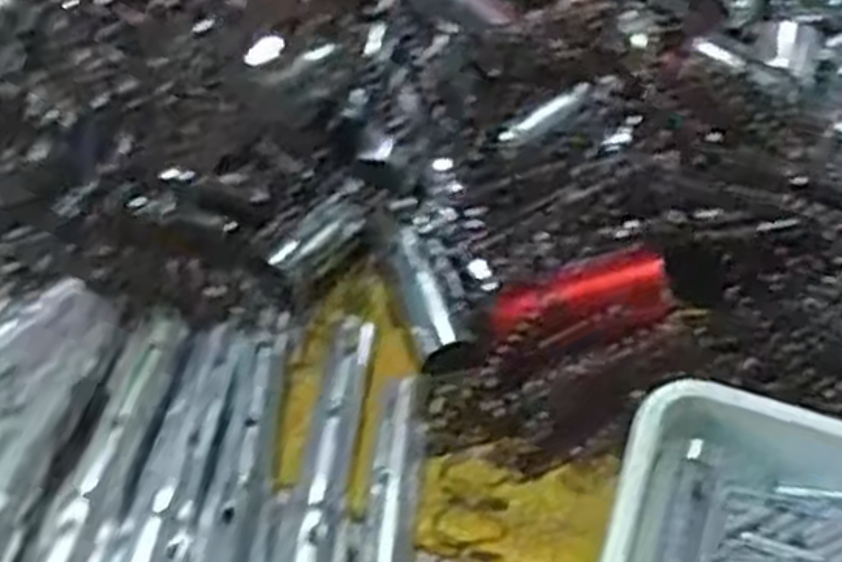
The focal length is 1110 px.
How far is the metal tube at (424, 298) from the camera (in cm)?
42.5
